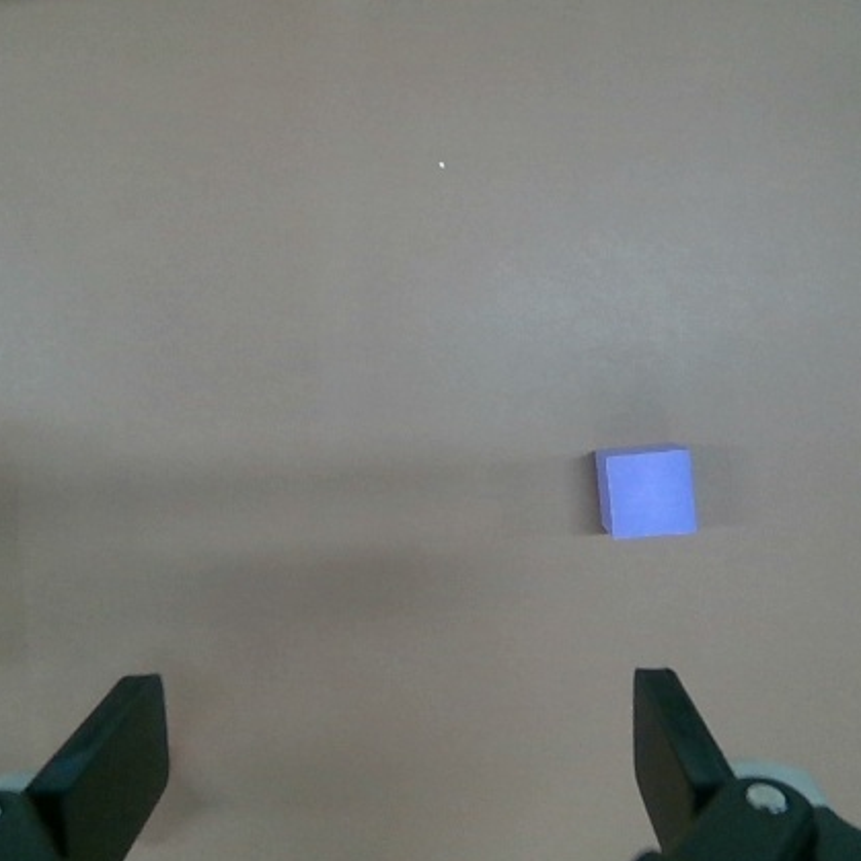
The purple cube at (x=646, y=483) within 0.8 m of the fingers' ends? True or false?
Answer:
true
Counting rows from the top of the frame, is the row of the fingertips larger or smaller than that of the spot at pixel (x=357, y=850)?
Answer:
smaller
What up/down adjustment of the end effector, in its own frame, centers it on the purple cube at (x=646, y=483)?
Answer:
0.049 m down
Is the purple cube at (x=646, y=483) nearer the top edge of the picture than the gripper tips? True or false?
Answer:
true
